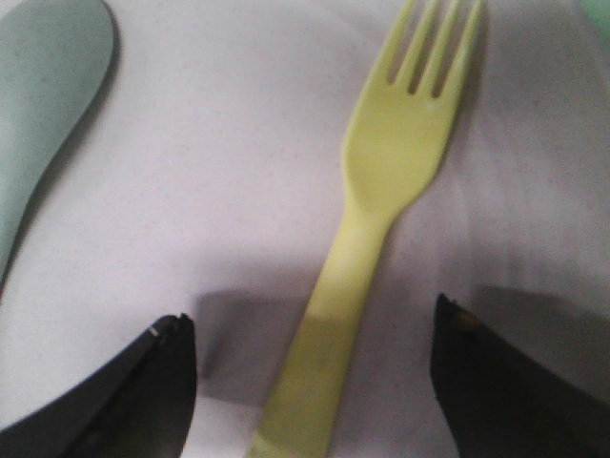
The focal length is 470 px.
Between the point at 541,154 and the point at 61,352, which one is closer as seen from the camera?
the point at 541,154

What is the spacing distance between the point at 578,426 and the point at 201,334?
0.320 ft

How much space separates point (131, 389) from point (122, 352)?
0.014 metres

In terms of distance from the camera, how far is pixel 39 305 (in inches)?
5.55

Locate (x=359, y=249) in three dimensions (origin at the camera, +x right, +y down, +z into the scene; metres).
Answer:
(0.015, 0.008, 0.124)

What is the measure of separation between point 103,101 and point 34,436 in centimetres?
9.7

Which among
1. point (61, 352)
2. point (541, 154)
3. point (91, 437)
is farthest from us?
point (61, 352)

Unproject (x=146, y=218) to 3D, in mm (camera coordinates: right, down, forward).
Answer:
(-45, 0, 137)

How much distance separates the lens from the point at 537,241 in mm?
121

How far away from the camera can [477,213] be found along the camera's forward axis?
0.414 ft

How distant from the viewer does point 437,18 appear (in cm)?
12.3

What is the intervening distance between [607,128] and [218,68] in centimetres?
10.2

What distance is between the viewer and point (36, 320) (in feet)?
0.463

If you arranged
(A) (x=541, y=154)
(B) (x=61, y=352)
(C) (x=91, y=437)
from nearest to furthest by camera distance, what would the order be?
(C) (x=91, y=437), (A) (x=541, y=154), (B) (x=61, y=352)

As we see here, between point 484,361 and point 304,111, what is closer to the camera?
point 484,361

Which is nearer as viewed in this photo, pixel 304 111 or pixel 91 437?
pixel 91 437

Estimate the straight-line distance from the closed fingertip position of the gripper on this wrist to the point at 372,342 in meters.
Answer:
0.021

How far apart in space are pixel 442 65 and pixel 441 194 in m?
0.033

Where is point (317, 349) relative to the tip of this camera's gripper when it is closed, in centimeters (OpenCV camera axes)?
(0.1, 0.3, 0.7)

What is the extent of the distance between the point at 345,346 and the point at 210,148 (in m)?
0.066

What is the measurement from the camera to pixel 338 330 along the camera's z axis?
0.404 ft

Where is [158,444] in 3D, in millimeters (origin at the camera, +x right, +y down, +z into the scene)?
(-28, 45, 93)

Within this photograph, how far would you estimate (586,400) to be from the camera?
7.4 cm

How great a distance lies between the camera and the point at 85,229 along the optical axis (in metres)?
0.139

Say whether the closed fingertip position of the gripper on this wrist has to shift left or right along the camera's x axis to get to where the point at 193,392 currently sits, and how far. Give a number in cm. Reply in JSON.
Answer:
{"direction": "left", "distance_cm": 2.9}

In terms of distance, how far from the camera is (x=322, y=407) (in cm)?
12.3

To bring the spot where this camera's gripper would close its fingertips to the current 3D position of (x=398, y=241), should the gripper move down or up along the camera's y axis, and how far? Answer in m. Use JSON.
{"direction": "up", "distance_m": 0.025}
